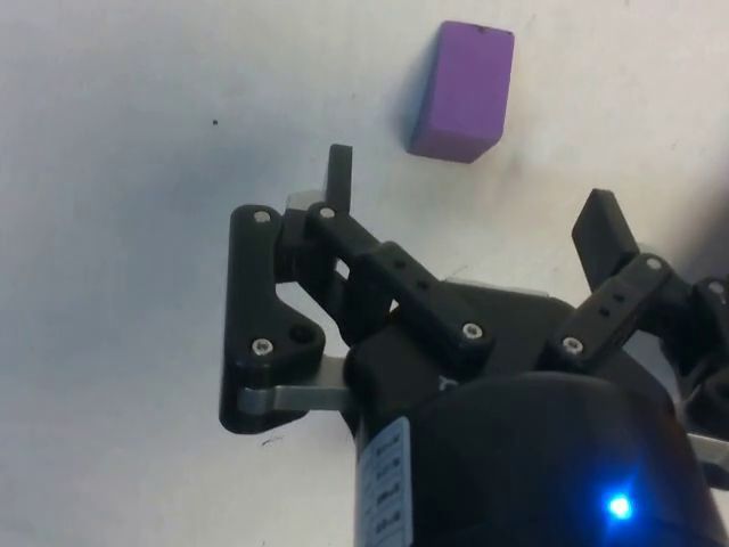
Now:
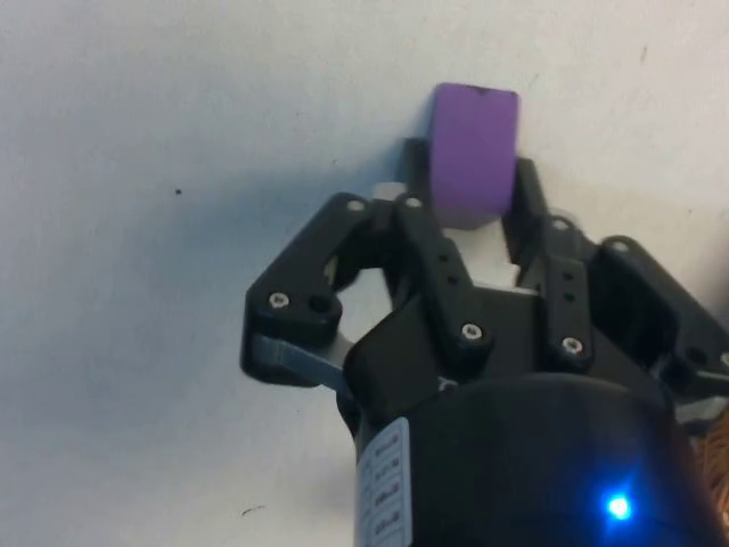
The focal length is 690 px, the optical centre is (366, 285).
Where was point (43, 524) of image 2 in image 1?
[77, 452]
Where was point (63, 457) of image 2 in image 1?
[99, 383]
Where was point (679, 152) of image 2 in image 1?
[662, 90]
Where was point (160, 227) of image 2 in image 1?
[195, 156]
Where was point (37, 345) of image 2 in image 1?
[81, 270]
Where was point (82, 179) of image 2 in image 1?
[129, 109]
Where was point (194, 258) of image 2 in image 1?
[225, 187]
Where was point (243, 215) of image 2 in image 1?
[270, 147]
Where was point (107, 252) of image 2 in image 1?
[148, 180]
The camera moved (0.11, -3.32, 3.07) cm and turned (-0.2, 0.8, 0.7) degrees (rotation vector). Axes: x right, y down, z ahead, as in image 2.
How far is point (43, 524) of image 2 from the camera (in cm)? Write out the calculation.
In image 1: (77, 452)
Lens distortion: small
Corrected for the turn = (77, 452) rotated by (0.2, -0.8, -0.7) degrees = (68, 454)
Shift in y = 454 − 524 = -70 px
Pixels from centre = 454 − 285 = 169 px
Depth = (focal length × move down − pixels from centre × move ahead) ÷ shift = (690 × (-3.32) − 169 × 3.07) ÷ (-70) = (-2290.8 − 518.83) ÷ (-70) = -2809.63 ÷ (-70) = 40.1 cm
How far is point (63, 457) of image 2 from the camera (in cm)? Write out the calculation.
In image 1: (99, 383)
Lens distortion: small
Corrected for the turn = (99, 383) rotated by (0.2, -0.8, -0.7) degrees = (89, 384)
Shift in y = 384 − 457 = -73 px
Pixels from centre = 384 − 285 = 99 px
Depth = (focal length × move down − pixels from centre × move ahead) ÷ shift = (690 × (-3.32) − 99 × 3.07) ÷ (-73) = (-2290.8 − 303.93) ÷ (-73) = -2594.73 ÷ (-73) = 35.5 cm
